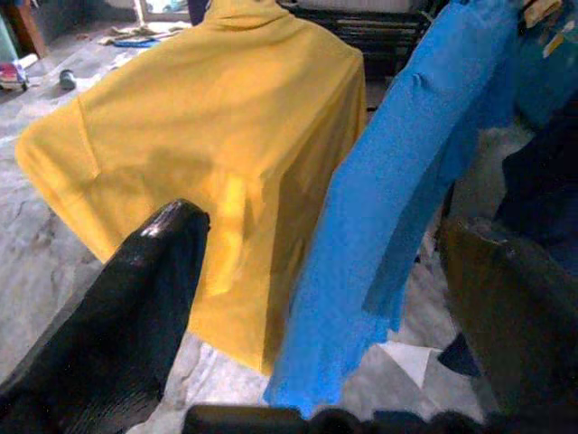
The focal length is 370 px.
**Does the gap between the lens and the spot at pixel <145, 89> exceed 200 millimeters?**
Yes

**Could you check which is nearer to the camera, the spot at pixel <97, 278> or the spot at pixel <256, 396>?**
The spot at pixel <97, 278>

**Where along the depth axis is the spot at pixel <134, 196>, counting from the camera? A rough figure will do.**
268 millimeters

**How far back from the lens is the spot at pixel <126, 135>? A rough figure will do.**
249 millimeters

**Along the viewing direction, how far away is the spot at pixel <21, 253>? A rough figure will do.**
1035 millimeters

**How far from the spot at pixel <256, 396> is the spot at pixel <21, 253>? A rough figure will do.**
793 millimeters

